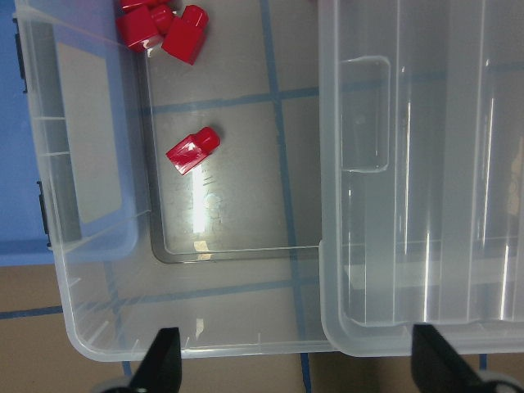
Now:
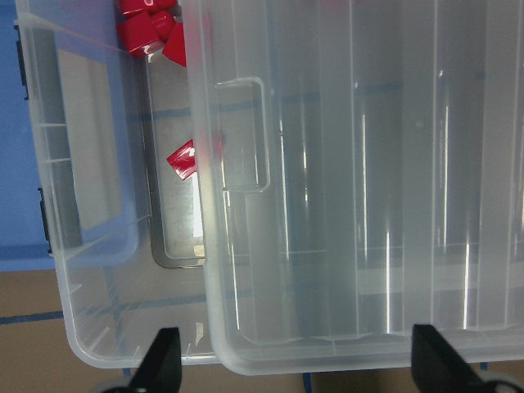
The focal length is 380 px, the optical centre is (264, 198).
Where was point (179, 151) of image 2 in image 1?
[179, 145]
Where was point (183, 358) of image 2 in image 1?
[182, 351]
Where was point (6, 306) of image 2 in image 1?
[6, 301]
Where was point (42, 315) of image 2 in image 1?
[41, 310]
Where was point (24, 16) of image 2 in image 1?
[23, 9]
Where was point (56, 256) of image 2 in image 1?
[55, 250]
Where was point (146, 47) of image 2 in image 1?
[145, 42]
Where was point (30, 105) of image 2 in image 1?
[29, 98]
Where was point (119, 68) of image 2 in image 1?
[119, 62]
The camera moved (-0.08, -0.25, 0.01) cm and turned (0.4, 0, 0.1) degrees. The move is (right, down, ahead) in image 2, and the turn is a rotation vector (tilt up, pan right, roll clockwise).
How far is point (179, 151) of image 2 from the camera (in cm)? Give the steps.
Match in image 1: (179, 145)
Lens distortion: small
Without the rotation = (179, 145) rotated by (-0.4, 0, -0.1) degrees = (179, 148)
Shift in y = 148 - 151 = -3 px, too small to triangulate
Depth by eye ≈ 42.3 cm
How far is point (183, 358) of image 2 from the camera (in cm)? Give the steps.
Match in image 1: (182, 351)
Lens distortion: small
Without the rotation = (182, 351) rotated by (-0.4, 0, -0.1) degrees = (182, 354)
Shift in y = 354 - 358 = -4 px, too small to triangulate
Depth by eye ≈ 29.2 cm
